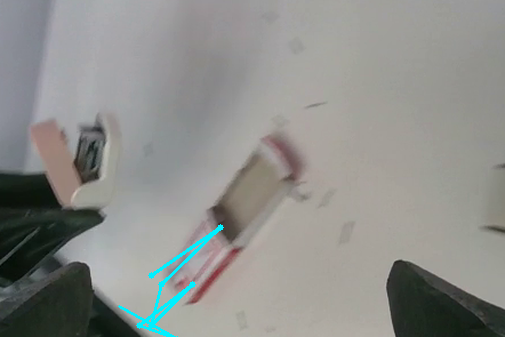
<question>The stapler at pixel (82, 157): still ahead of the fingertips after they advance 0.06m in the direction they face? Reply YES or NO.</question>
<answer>YES</answer>
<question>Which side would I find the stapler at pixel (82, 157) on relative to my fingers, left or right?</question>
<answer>left</answer>
